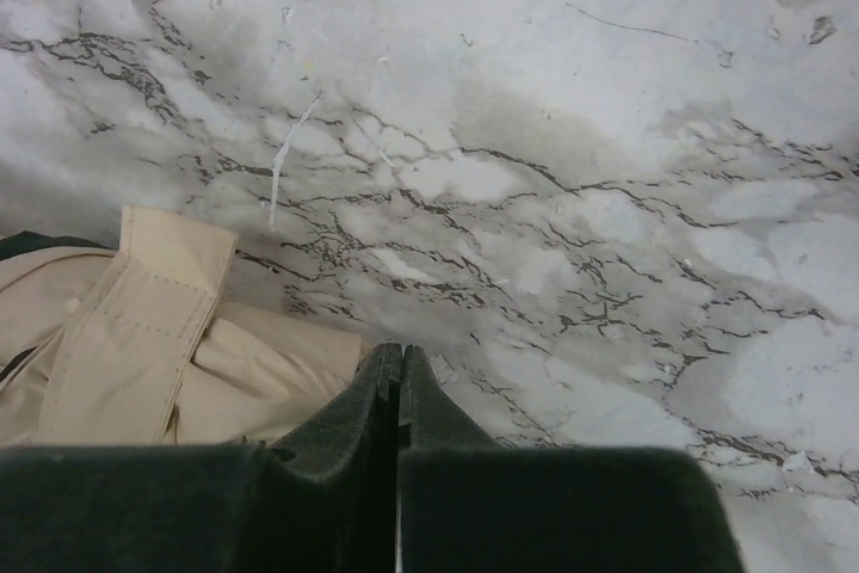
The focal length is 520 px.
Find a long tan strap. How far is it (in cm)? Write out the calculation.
Location: (141, 316)
Opposite edges: (75, 312), (188, 359)
Apparent span = sqrt((188 - 75)^2 + (359 - 312)^2) = 122 px
True span: about 3.0 cm
Distance = focal length * true span / apparent span = 520 * 3.0 / 122 = 12.8 cm
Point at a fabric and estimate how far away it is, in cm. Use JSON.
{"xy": [85, 346], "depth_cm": 12.2}
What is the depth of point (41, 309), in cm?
12.7
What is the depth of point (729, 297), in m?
0.16
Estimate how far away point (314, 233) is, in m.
0.16
